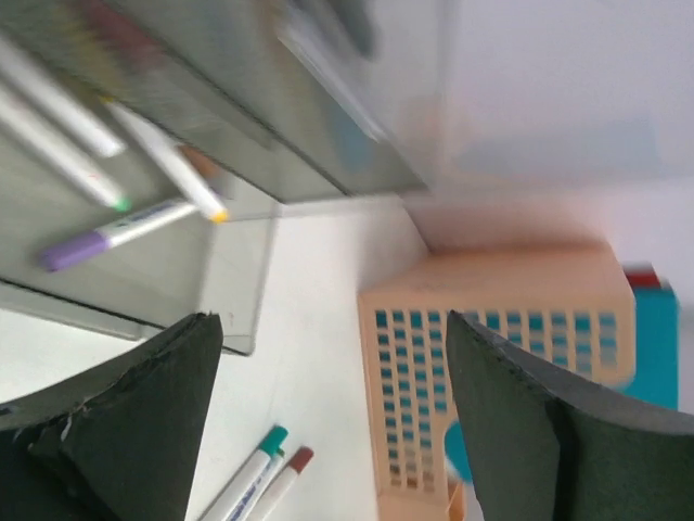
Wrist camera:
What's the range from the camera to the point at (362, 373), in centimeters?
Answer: 55.4 cm
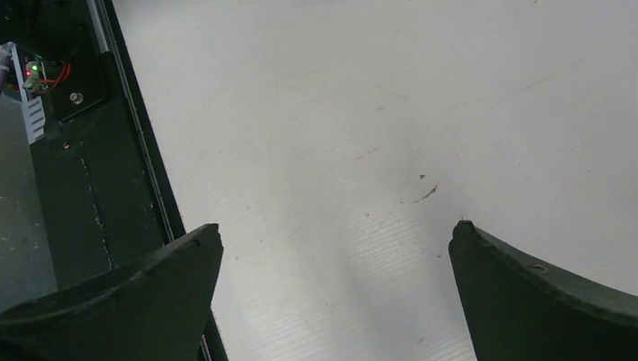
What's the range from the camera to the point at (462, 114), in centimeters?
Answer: 35.6 cm
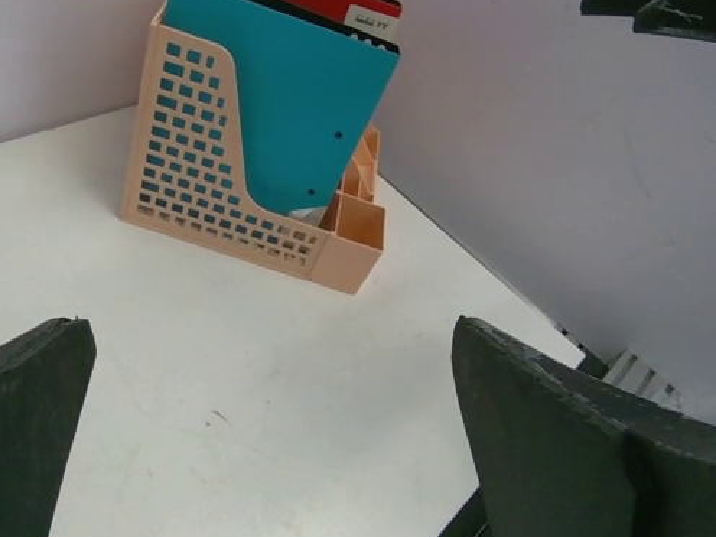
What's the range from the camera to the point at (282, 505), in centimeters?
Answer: 61.2 cm
